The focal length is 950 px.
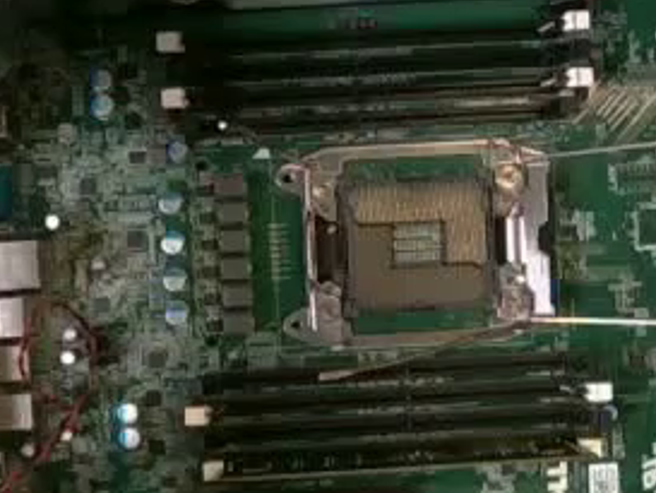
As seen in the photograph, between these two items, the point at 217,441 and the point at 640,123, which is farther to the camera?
the point at 640,123

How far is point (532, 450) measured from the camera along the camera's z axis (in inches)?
13.99

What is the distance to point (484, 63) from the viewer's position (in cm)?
36.4

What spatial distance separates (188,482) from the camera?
0.355m

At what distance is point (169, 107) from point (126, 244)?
0.055 m

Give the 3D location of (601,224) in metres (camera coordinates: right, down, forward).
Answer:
(0.103, -0.008, 0.371)

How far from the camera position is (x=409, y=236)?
35.9 cm

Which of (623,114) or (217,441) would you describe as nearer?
(217,441)

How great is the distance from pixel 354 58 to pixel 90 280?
12.9 cm

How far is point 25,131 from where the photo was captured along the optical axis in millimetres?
351

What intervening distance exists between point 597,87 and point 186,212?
0.533 ft

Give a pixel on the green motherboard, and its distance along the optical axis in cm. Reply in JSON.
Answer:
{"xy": [416, 244], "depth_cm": 35.9}

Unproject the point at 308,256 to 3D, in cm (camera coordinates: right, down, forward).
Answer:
(-0.8, 0.4, 35.3)

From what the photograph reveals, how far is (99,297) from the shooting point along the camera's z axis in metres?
0.352

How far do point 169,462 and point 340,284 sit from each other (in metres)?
0.094

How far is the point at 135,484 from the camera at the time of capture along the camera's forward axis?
353mm

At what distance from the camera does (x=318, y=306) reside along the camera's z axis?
35.4 centimetres
